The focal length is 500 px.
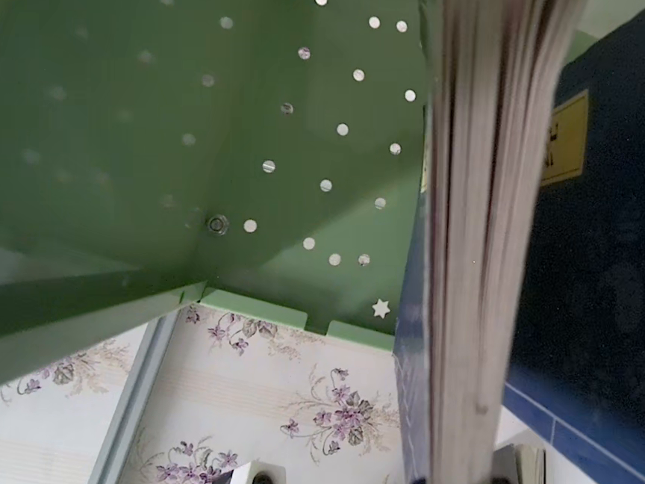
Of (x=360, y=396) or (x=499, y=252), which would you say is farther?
(x=360, y=396)

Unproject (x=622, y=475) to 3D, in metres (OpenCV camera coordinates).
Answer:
(0.076, 0.056, 0.115)

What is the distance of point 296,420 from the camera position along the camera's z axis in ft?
2.559

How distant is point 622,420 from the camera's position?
119 mm

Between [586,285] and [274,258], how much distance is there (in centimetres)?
16.6

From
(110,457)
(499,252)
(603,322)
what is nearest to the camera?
(499,252)

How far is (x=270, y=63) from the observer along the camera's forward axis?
10.93 inches

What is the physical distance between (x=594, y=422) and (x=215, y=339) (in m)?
0.705

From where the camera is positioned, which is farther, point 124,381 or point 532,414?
point 124,381

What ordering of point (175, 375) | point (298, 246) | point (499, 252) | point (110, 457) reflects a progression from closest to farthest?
point (499, 252), point (298, 246), point (110, 457), point (175, 375)

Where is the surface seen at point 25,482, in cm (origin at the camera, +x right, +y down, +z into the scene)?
(-34.4, 27.2, 74.6)

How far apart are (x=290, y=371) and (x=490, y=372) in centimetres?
73.9

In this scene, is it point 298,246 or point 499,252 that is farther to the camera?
point 298,246

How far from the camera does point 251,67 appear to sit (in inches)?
10.85

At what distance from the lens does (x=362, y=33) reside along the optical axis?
0.279 m

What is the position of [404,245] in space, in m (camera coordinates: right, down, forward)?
(0.048, 0.002, 0.279)

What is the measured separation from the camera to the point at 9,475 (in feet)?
2.451

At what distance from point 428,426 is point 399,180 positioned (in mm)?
211

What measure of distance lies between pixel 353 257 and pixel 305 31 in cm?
11.7

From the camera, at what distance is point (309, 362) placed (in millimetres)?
799

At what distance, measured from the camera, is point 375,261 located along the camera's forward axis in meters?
0.278

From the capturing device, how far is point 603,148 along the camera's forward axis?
5.91 inches
